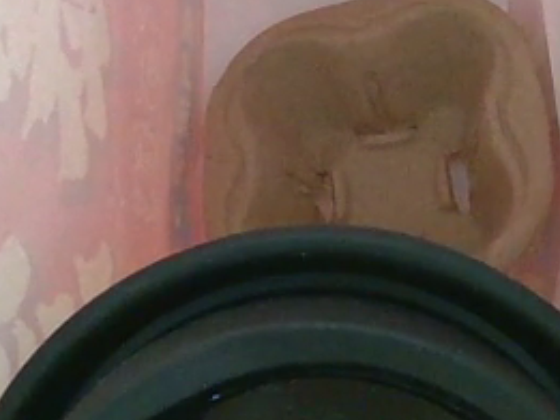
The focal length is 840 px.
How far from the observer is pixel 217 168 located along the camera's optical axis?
25.7 centimetres

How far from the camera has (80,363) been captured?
0.09 m

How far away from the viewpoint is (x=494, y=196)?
0.24 m

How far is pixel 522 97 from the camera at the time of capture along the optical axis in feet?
0.76

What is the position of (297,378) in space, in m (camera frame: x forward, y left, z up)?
(0.079, -0.002, -0.016)

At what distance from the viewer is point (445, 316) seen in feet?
0.28

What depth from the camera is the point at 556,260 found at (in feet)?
0.79

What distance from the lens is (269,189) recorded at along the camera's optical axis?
0.26 metres

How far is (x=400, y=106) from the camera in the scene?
0.840 ft

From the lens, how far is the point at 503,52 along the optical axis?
9.18 inches

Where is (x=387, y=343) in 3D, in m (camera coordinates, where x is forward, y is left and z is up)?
(0.076, -0.010, -0.012)

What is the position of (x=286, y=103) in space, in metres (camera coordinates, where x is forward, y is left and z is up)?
(0.256, -0.002, 0.032)
